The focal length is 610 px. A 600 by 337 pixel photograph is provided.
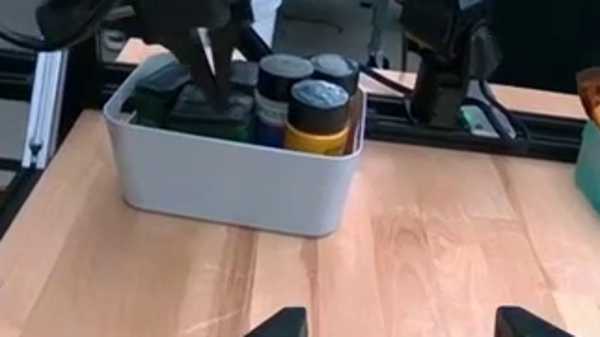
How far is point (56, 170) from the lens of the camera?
20.59 inches

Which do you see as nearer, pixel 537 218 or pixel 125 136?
pixel 125 136

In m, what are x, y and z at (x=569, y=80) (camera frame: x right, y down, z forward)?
(0.619, -0.200, 1.357)

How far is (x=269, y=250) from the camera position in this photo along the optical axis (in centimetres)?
46.5

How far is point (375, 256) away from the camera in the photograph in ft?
1.557

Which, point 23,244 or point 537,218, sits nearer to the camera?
point 23,244

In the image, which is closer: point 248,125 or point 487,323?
point 487,323

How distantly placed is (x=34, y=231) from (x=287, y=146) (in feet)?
0.648

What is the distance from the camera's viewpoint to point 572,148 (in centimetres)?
63.7

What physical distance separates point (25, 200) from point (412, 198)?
32.5 centimetres

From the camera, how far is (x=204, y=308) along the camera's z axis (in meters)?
0.408

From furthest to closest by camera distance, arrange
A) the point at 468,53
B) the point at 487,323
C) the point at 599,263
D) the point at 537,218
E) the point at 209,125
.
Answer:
the point at 468,53, the point at 537,218, the point at 599,263, the point at 209,125, the point at 487,323

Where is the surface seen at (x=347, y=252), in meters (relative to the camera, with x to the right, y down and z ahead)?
(0.039, 0.067, 0.475)

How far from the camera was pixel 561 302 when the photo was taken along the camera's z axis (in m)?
0.450

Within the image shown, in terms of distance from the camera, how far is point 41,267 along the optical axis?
0.425 m

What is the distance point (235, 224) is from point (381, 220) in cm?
12.5

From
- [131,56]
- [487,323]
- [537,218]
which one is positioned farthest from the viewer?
[131,56]

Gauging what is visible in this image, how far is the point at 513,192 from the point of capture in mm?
576

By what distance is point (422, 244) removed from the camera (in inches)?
19.39

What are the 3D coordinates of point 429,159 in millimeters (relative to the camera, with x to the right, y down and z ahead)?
(134, -9, 613)

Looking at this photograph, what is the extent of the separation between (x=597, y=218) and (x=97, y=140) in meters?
0.475

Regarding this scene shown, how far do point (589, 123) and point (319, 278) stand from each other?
1.085 ft

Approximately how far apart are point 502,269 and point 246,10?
0.282 m
